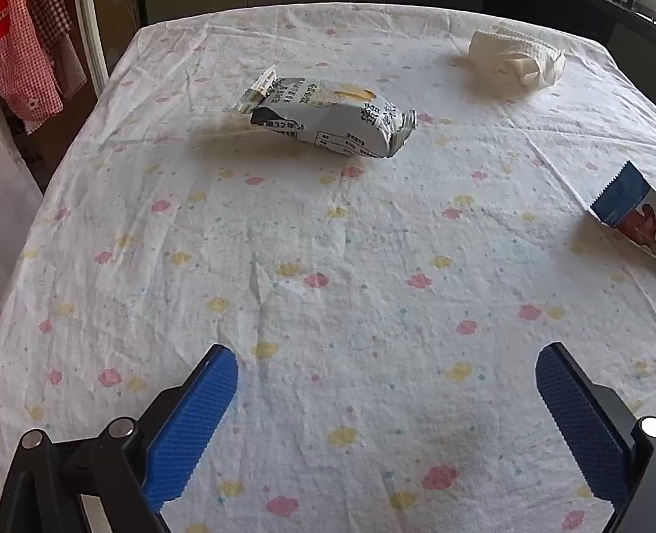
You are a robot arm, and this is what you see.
(1) Between the spot at pixel (246, 168) and the spot at pixel (316, 196), what's the distance?
A. 3.0 in
B. 5.4 in
C. 1.0 in
D. 1.7 in
Solution: D
(2) Which one is less deep in the scene, the spot at pixel (246, 168) or the spot at pixel (580, 266)?
A. the spot at pixel (580, 266)
B. the spot at pixel (246, 168)
Solution: A
(3) Does the spot at pixel (275, 296) lie beyond 2.9 in of the camera?
A. Yes
B. No
Solution: A
(4) Under 10 in from the camera, the spot at pixel (592, 311)?
A. No
B. Yes
Solution: B
(5) Depth-wise, the spot at pixel (189, 109) or the spot at pixel (320, 7): which comes first?
A. the spot at pixel (320, 7)
B. the spot at pixel (189, 109)
Solution: B
(6) Find the depth of the spot at pixel (316, 196).
A. 13.9 in
B. 6.7 in
Solution: B
(7) Distance from the spot at pixel (275, 296) to the spot at pixel (592, 311)?
A. 22.4 in
B. 5.4 in
C. 45.6 in
D. 11.0 in
Solution: B
(8) Tell me the distance between the spot at pixel (189, 109) and the spot at pixel (320, 7).
A. 1.9 in
B. 16.0 in
C. 7.8 in
D. 3.8 in
Solution: C
